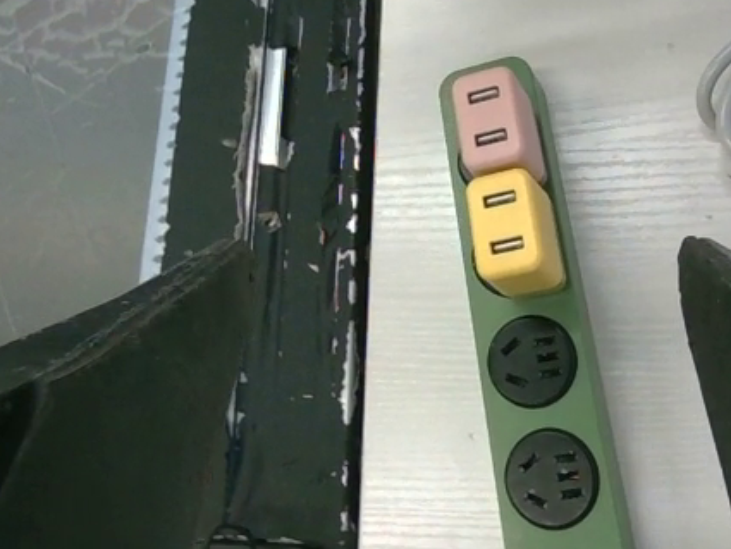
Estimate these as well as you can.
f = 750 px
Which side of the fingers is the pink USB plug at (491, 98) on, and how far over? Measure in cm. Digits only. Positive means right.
1.0

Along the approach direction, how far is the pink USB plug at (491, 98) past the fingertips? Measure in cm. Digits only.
12.1

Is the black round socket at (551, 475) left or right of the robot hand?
right

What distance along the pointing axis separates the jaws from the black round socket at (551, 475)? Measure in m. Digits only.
0.007

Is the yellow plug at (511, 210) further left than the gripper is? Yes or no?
No

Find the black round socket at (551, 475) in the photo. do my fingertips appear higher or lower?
Higher

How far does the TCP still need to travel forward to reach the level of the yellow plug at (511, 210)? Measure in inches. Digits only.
3.1

